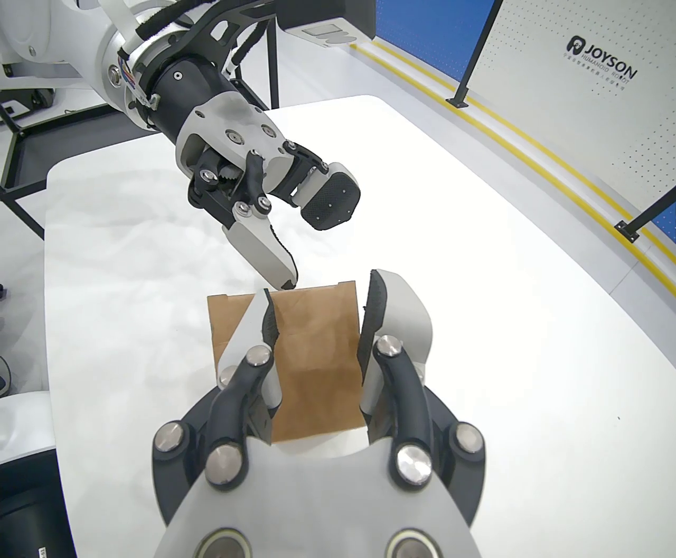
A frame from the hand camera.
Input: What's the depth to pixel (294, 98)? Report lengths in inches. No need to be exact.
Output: 67 in
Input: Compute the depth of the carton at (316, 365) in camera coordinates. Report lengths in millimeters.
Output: 137 mm
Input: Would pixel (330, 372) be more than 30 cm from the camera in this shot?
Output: no
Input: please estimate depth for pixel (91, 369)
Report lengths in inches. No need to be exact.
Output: 9 in
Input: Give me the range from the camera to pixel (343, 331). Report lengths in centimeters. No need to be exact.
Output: 14 cm
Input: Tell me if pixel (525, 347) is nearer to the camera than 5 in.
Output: no
